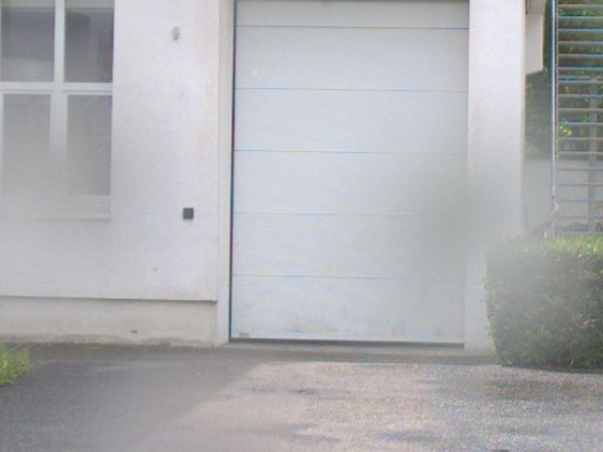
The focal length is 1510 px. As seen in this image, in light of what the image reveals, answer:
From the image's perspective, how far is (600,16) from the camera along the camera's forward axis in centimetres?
2128

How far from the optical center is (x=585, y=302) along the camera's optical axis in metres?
12.4

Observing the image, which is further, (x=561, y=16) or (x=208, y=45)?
(x=561, y=16)

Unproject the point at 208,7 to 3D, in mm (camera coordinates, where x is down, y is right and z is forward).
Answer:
(-2042, -903, 14957)

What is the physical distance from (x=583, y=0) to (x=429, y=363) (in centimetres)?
1354

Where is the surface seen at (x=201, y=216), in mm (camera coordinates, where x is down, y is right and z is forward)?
(-97, -973, 15003)

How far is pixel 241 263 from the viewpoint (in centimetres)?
1566

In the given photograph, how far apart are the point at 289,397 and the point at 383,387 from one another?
89 centimetres

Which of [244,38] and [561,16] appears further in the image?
[561,16]

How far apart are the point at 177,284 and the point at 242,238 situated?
38.8 inches

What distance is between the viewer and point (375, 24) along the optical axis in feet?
50.5

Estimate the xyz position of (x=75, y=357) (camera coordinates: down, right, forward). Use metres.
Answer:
(1.11, -1.99, 13.75)

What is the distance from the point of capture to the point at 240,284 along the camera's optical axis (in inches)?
618

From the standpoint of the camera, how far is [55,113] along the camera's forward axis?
1898 cm

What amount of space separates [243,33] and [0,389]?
5.79 metres

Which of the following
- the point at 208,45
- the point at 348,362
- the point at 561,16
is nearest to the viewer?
the point at 348,362

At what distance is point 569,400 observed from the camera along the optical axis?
34.5 feet

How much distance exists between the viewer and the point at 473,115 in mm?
14642

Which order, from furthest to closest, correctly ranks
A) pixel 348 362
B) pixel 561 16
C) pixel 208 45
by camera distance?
pixel 561 16, pixel 208 45, pixel 348 362

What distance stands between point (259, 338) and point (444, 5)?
3758 mm

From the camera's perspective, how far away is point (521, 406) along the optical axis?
10.2 m

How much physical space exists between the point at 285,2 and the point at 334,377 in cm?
505
